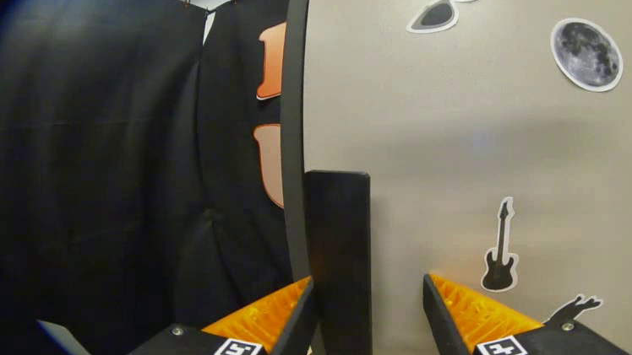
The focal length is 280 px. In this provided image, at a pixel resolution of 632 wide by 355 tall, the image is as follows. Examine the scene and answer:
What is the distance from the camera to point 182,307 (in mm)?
891

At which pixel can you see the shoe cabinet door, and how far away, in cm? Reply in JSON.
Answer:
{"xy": [517, 128], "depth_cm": 10.0}

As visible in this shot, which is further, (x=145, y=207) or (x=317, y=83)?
(x=145, y=207)

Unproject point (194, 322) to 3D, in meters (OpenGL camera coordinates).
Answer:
(-0.530, -0.667, -0.900)

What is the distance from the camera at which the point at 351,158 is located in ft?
0.464

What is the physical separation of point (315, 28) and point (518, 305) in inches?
8.64

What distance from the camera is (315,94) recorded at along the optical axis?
0.146m

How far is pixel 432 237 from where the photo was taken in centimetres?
12.7

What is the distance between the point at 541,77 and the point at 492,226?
88mm

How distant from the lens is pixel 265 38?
0.799 meters

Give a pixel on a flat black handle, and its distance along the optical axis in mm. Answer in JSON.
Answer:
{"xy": [338, 255], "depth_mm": 122}

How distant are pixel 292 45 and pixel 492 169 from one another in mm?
137

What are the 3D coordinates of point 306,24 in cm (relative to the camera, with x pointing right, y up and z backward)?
(-1.1, 10.5, -14.4)

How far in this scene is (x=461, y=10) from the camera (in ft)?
0.332

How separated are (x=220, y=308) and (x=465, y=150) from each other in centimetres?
116.9

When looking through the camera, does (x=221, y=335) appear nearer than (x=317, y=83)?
Yes

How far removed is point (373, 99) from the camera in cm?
13.2

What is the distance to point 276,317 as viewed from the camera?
0.105 m
